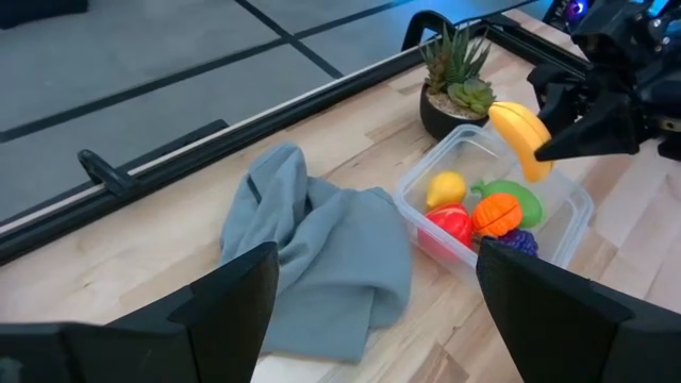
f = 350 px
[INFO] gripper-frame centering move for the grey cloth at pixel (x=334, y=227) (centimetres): left by 2.0, down by 9.1
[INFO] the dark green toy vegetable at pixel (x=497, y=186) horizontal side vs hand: right
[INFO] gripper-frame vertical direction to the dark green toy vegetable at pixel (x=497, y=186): down
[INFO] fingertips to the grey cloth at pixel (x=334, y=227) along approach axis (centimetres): 21.3
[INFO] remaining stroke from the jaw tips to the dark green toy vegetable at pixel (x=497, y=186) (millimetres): 277
